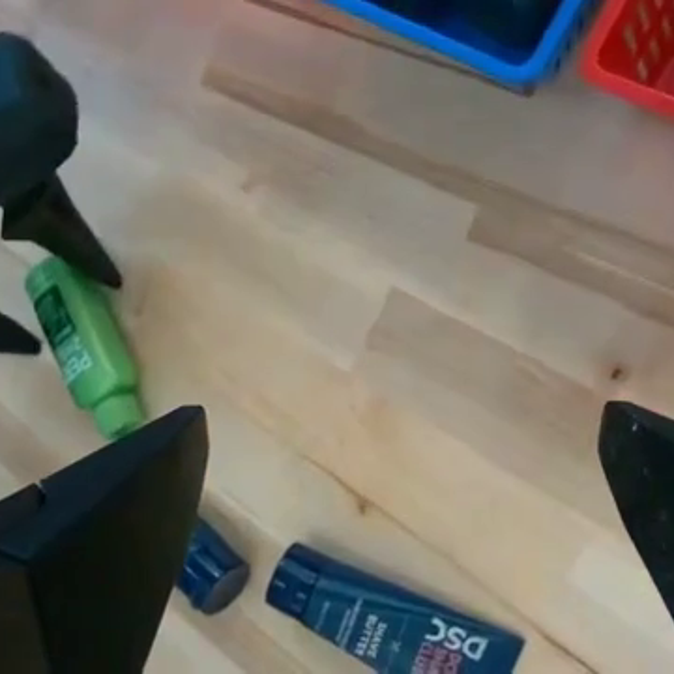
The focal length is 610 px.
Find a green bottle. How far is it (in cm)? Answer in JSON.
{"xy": [73, 309], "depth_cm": 30.8}
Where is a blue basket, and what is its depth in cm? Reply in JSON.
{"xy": [468, 49], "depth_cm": 18.0}
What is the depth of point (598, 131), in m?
0.220
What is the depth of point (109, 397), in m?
0.308
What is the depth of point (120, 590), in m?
0.075
